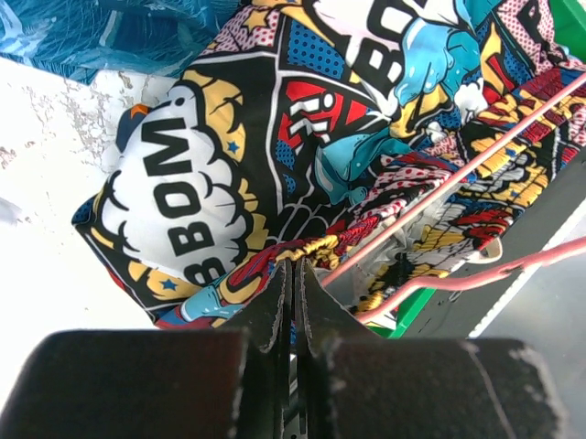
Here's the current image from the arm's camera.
Relative to the surface at (388,303), how far back does the surface at (447,245) sit? Measure in cm. Number only.
3.6

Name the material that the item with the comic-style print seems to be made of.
fabric

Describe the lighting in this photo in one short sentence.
The scene is brightly lit, with the pale surface on the left looking washed out.

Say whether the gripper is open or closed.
closed, or nearly so

So how far away from us is the spot located at (275,137) in this picture? Measure in cm. Number only.
19.3

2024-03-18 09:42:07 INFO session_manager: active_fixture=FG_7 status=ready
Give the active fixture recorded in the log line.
FG_7

